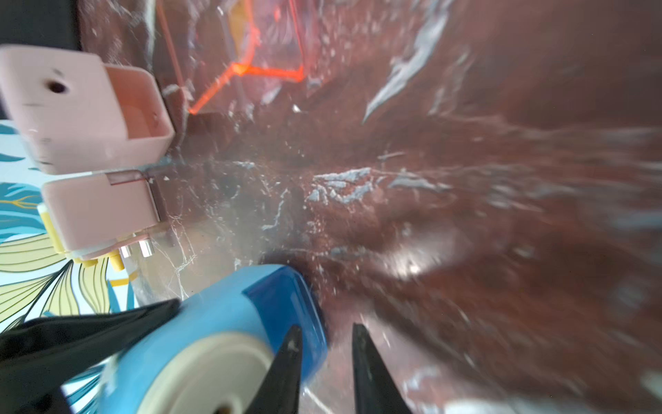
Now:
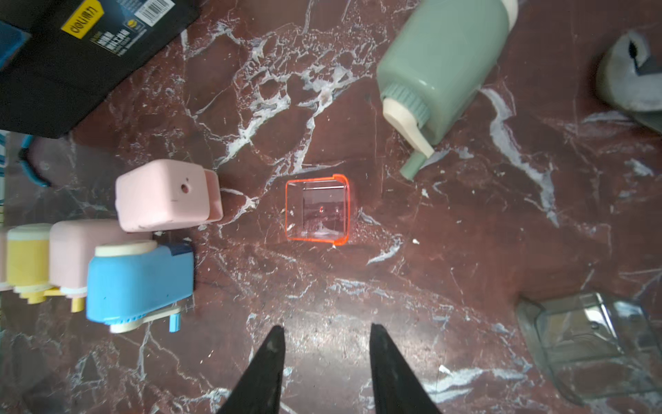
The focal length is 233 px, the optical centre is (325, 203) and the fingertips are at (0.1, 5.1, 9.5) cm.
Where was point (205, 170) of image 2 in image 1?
[114, 66]
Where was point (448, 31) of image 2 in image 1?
out of view
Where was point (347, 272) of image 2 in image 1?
[329, 156]
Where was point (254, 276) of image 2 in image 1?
[223, 207]
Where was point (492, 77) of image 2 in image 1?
out of view
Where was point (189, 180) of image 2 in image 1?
[64, 74]
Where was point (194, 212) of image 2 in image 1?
[89, 122]
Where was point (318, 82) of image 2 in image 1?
out of view
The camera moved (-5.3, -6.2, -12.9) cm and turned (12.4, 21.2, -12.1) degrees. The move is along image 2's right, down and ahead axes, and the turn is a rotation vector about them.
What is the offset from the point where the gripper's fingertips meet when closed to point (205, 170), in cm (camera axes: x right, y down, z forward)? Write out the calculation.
Match in image 1: (114, 66)
Lens distortion: small
With the camera's turn undone = (114, 66) rotated by (-12.4, -21.2, 12.1) degrees = (-18, 14)
Disparity in x = -18 - 205 = -223 px
Pixels from centre = -18 - 325 = -343 px
Depth = (focal length × move right - pixels from centre × move ahead) / disparity = (233 × (-5.3) - (-343) × (-12.9)) / (-223) = (-1234.9 - 4424.7) / (-223) = -5659.6 / (-223) = 25.4 cm
Right of the camera ≈ -13.1 cm
Down from the camera ≈ -3.3 cm
From the fingertips = (right, down, depth) - fingertips = (-13.1, -3.3, 25.4) - (0.1, 5.1, 9.5) = (-13.2, -8.4, 15.9) cm
If I closed now, would that point be between the fingertips? no
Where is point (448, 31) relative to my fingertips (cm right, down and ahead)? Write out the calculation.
Match in image 1: out of view, so can't triangulate
Estimated depth ≈ 12.4 cm
Right of the camera ≈ 6.6 cm
Down from the camera ≈ -8.6 cm
From the fingertips = (right, down, depth) - fingertips = (6.6, -8.6, 12.4) - (0.1, 5.1, 9.5) = (6.5, -13.7, 2.9) cm
If I closed now, would that point be between the fingertips? no
